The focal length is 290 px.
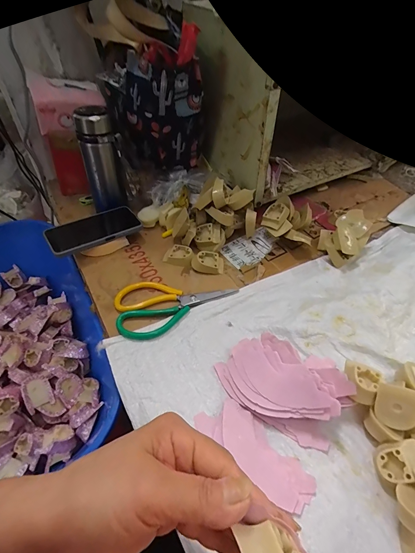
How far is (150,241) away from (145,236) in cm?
1.8

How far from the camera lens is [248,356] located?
388 millimetres

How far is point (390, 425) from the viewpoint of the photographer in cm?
32.6

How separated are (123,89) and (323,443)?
601mm

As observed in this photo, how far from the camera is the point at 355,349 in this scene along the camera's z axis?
41.8 centimetres

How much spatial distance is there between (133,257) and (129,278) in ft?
0.18

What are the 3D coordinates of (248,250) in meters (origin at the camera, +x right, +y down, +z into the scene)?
(0.078, -0.050, 0.557)

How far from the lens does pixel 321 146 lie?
72.1 centimetres

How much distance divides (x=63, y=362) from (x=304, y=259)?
1.555 ft

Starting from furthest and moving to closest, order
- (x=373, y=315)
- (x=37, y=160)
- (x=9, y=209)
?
(x=9, y=209) > (x=37, y=160) > (x=373, y=315)

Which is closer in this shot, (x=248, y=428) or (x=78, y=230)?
(x=248, y=428)

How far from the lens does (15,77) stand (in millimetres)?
530

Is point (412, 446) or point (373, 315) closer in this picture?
point (412, 446)

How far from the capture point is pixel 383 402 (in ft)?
1.08

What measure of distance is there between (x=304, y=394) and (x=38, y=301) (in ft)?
2.10

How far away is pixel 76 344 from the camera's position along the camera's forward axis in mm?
535

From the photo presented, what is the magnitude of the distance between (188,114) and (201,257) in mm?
256

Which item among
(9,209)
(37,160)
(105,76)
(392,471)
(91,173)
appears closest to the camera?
(392,471)

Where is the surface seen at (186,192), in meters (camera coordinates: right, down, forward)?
(-0.044, -0.177, 0.613)

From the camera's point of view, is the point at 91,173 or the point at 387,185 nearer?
the point at 91,173

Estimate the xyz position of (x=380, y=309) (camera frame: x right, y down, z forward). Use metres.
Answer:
(0.265, 0.051, 0.447)

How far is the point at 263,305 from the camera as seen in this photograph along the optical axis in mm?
473

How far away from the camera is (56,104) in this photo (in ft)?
1.77
